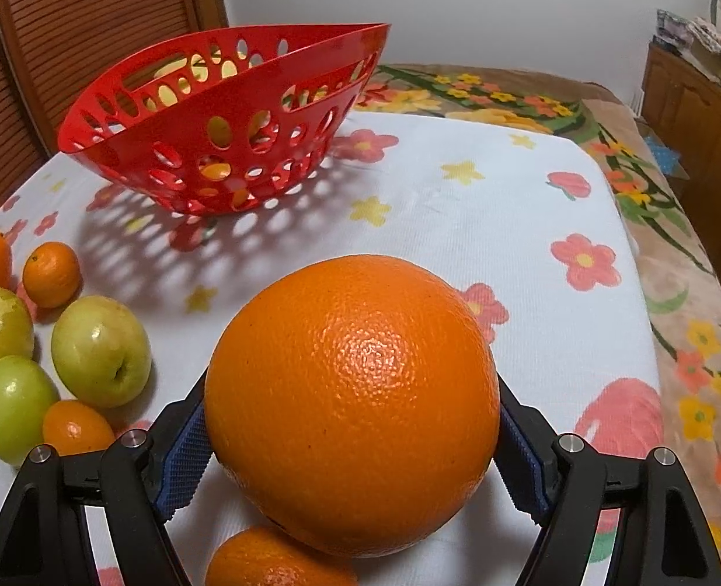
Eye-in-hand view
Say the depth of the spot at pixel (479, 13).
The depth is 138.6 cm.
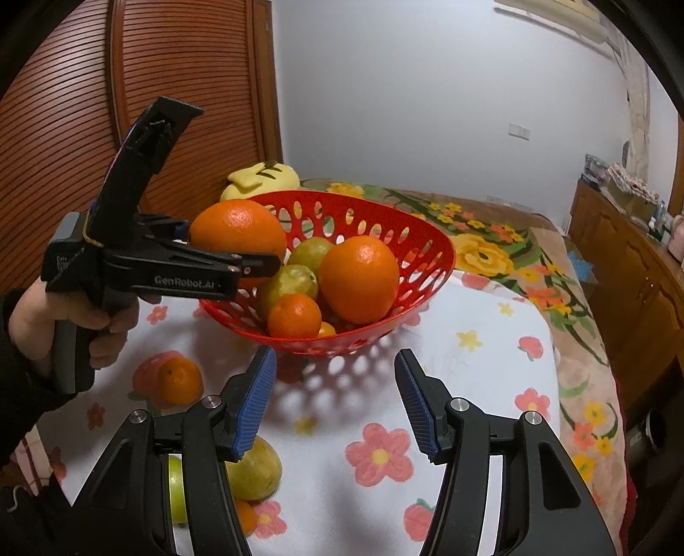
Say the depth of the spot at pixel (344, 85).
The depth is 159.5 cm.
